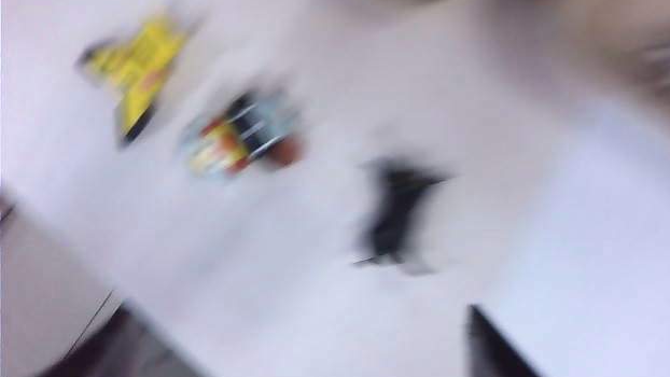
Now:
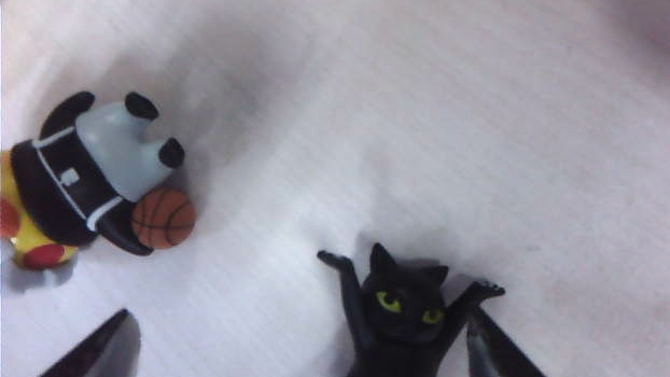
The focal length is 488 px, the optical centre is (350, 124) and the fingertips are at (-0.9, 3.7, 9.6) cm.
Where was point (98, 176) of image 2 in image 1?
[270, 125]
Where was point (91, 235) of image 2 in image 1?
[263, 153]
